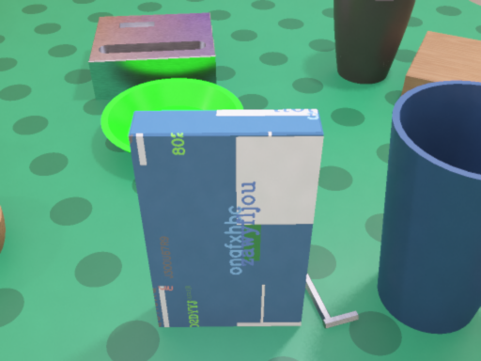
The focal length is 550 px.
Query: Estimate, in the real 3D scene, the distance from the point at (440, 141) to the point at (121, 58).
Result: 25.6 cm
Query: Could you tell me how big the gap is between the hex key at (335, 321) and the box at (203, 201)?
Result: 0.6 cm
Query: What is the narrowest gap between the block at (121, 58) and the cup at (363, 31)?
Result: 9.9 cm
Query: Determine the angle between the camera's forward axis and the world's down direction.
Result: 50 deg
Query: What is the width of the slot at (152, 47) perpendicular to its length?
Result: 1.5 cm
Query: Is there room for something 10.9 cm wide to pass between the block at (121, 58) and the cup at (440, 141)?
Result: Yes
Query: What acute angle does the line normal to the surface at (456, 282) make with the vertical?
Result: 84 deg
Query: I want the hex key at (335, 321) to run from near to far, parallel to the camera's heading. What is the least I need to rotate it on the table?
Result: 17 deg
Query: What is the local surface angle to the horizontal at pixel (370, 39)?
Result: 82 deg
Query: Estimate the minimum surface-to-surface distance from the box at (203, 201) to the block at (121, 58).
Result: 20.5 cm
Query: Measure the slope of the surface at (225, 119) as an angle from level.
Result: 0 deg
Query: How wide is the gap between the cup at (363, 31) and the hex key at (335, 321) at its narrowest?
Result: 20.4 cm
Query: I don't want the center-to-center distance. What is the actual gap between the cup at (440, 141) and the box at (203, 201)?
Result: 3.3 cm
